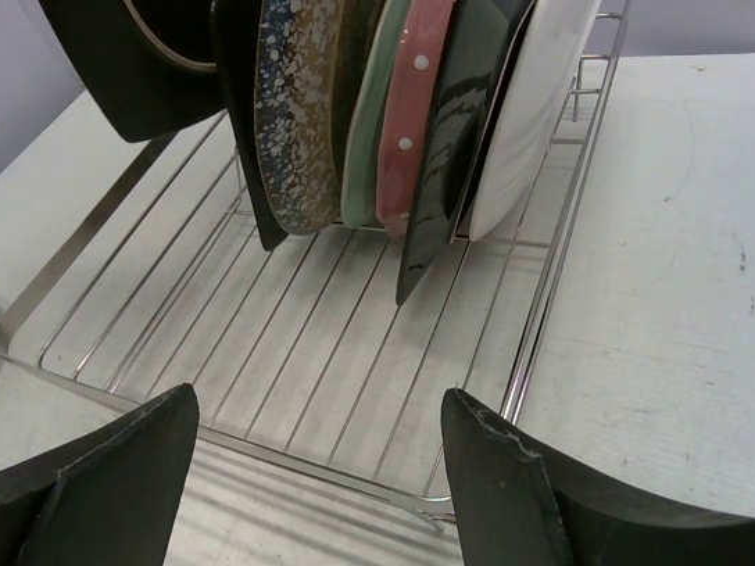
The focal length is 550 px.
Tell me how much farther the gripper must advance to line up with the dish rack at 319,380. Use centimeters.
13.7 cm

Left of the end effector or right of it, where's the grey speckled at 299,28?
Left

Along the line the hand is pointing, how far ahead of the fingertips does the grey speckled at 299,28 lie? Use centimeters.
17.6 cm

